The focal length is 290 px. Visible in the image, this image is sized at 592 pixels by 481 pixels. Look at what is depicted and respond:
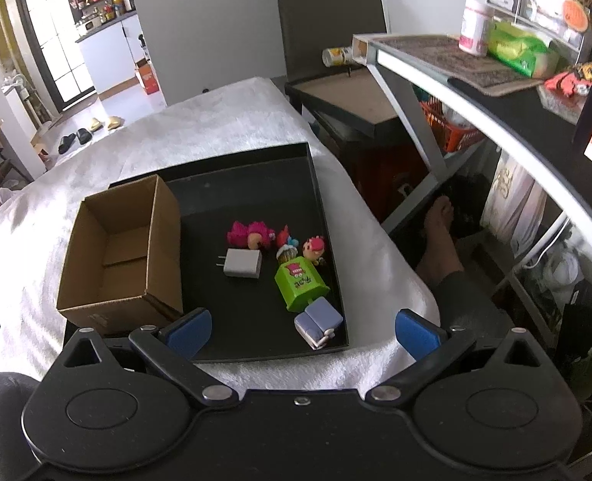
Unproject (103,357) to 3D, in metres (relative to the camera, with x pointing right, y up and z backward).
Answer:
(-0.056, -0.033, -0.064)

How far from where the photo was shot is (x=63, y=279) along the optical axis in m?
0.284

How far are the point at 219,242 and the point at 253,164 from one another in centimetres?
17.7

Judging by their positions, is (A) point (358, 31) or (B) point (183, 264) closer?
(B) point (183, 264)

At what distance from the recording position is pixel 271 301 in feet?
1.144

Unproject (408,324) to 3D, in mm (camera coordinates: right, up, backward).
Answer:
(46, -34, -109)

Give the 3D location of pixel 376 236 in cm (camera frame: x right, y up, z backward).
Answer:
(11.4, 0.7, -40.0)

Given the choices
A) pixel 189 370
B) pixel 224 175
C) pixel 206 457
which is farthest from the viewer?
pixel 224 175

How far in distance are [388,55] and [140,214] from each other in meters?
0.431

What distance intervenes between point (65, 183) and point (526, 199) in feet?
3.629

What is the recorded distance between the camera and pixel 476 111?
0.209m

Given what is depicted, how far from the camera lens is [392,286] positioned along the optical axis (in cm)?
34.3

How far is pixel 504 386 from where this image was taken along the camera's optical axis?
0.050 metres

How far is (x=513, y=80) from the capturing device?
9.62 inches

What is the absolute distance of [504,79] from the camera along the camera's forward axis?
0.795 feet

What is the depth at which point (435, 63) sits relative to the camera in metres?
0.260

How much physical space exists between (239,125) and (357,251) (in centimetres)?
43.1

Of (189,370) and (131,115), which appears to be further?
(131,115)

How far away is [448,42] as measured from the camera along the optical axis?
330mm

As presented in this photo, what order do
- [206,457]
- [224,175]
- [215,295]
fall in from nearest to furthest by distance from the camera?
[206,457] → [215,295] → [224,175]

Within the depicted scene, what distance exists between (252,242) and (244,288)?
0.205 feet

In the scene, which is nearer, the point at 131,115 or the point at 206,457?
the point at 206,457

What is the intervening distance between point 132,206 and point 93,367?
406 millimetres
